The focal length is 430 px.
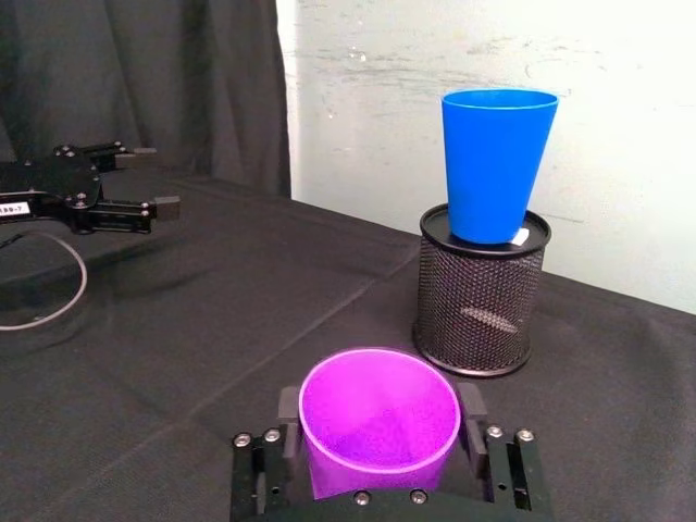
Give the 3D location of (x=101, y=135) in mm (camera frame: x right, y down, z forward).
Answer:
(-428, -220, 741)

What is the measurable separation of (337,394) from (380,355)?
0.075 feet

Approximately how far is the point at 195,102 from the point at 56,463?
2.453 ft

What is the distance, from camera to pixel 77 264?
17.80 inches

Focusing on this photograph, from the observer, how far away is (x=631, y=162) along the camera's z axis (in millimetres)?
603

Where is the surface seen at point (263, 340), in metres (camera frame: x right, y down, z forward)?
(-0.065, 0.062, 0.336)

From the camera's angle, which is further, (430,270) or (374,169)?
(374,169)

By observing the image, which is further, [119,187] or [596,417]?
[119,187]

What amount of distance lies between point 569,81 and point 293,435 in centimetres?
66.5

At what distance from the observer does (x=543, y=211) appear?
0.705 m

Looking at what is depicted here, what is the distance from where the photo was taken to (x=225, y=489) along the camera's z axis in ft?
0.725

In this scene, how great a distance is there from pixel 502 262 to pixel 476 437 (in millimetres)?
137

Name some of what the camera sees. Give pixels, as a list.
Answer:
- mesh holder [479, 294]

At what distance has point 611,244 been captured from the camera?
2.158 feet

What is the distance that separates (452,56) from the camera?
0.704 meters

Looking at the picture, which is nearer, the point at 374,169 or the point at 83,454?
the point at 83,454

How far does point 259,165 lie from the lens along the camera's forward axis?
37.23 inches

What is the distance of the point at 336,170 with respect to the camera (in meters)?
0.955
